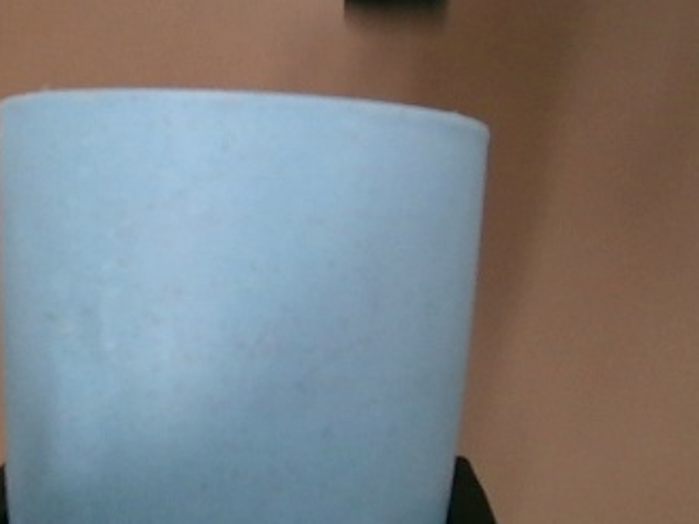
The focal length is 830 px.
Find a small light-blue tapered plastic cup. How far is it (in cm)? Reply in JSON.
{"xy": [242, 268], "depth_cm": 9.6}
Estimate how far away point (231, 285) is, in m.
0.096
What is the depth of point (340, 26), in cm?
50.2
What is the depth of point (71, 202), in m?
0.098
